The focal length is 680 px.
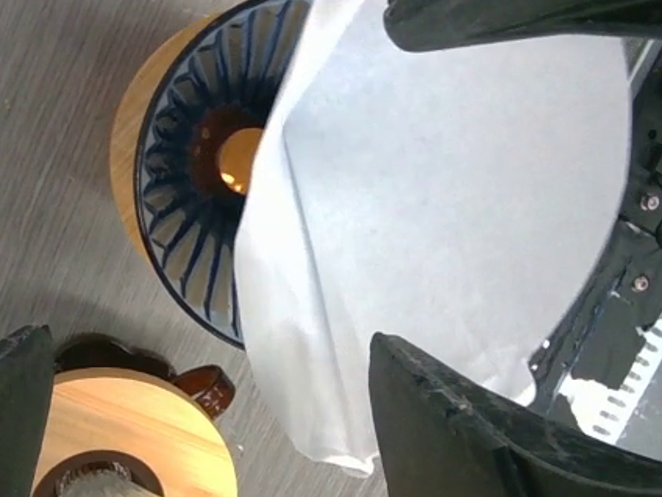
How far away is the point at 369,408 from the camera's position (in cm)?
14.7

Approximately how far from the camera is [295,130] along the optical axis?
0.456 ft

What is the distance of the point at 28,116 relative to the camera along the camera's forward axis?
1.036ft

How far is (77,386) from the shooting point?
25.6 centimetres

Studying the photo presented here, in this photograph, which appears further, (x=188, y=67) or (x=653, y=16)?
(x=188, y=67)

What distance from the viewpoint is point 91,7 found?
318 mm

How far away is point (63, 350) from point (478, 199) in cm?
26.7

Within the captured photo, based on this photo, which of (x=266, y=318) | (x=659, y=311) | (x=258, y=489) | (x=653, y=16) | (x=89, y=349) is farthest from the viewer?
(x=659, y=311)

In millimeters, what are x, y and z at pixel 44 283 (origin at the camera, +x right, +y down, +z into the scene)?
(-149, 18, 333)

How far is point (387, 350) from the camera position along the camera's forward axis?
0.135 m

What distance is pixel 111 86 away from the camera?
0.328 meters

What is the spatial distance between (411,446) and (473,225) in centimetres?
4.7

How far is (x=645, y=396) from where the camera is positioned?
1.630ft

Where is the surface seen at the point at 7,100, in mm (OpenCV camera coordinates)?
(-158, -73, 310)

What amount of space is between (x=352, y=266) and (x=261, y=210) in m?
0.022

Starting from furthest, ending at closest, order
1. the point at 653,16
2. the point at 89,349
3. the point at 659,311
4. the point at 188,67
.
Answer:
the point at 659,311, the point at 89,349, the point at 188,67, the point at 653,16

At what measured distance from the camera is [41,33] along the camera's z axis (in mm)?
311

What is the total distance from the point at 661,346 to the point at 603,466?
0.458 m

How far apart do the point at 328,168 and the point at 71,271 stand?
0.789 ft

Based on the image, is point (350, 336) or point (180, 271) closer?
point (350, 336)

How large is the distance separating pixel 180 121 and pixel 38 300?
20.4cm

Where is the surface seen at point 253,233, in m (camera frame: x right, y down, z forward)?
(-0.016, -0.003, 0.137)

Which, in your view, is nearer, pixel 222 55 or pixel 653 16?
pixel 653 16
